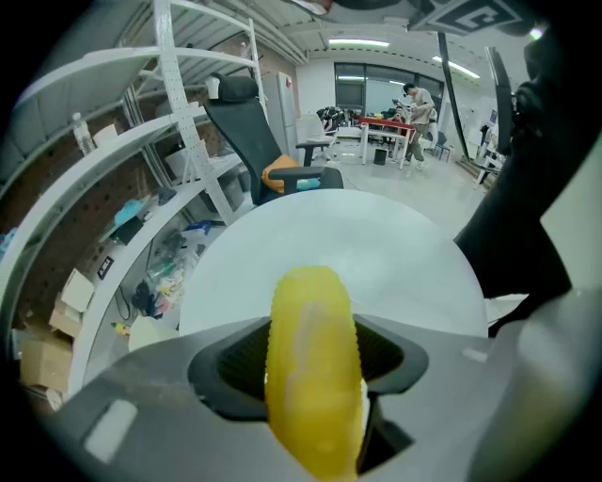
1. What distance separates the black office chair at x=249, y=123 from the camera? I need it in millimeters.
622 mm
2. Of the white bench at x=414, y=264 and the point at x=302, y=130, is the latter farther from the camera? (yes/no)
yes
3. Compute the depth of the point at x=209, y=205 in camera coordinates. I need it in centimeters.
114.0 cm
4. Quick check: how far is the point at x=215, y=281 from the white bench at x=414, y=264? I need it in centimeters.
34.9 cm
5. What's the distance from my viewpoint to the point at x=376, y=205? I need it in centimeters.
30.8 cm
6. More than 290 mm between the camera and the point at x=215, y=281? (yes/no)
no
